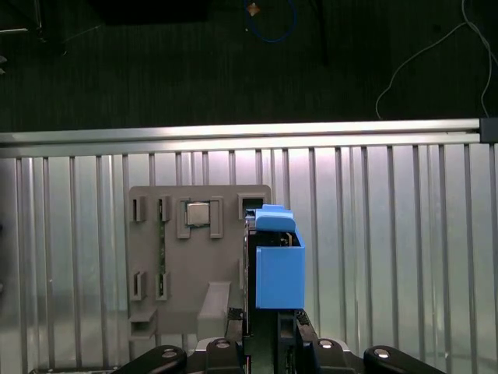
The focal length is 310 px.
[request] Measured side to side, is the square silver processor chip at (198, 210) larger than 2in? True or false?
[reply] False.
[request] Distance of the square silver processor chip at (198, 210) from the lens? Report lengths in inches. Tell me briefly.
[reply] The square silver processor chip at (198, 210) appears at a camera distance of 17in.
